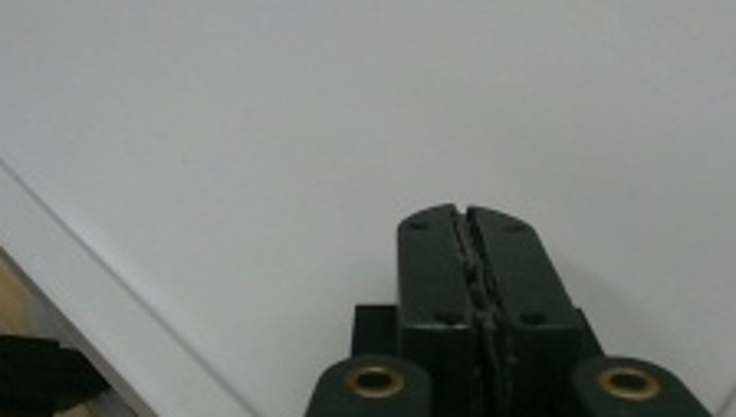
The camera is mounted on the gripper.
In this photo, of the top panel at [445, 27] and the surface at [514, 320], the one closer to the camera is the surface at [514, 320].
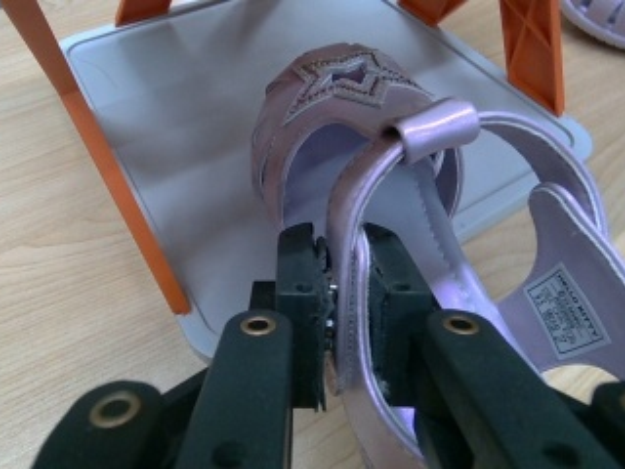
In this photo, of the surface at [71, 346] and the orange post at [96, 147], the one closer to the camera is the orange post at [96, 147].
